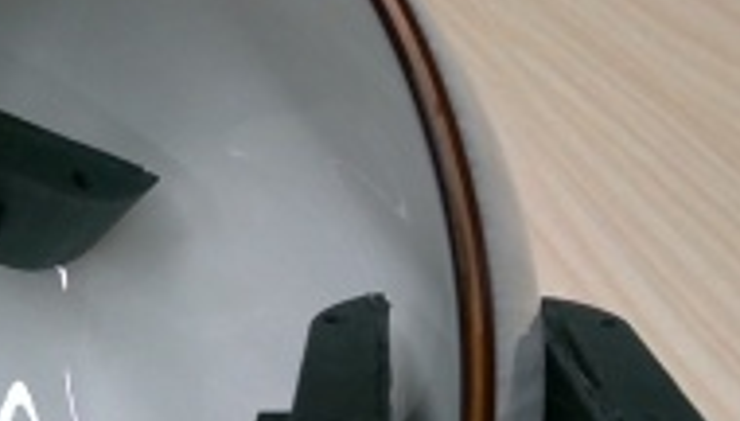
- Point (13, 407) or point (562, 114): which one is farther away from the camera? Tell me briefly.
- point (562, 114)
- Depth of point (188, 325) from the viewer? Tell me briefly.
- I'd estimate 0.17 meters.
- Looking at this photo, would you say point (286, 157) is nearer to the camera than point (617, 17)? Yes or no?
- Yes.
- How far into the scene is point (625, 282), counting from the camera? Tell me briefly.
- Close to 0.23 meters.
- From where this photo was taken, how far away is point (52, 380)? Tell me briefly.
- That's 0.17 meters.
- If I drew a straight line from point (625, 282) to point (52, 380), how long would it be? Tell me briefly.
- Just about 0.15 meters.
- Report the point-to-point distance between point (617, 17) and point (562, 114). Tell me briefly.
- Approximately 0.05 meters.
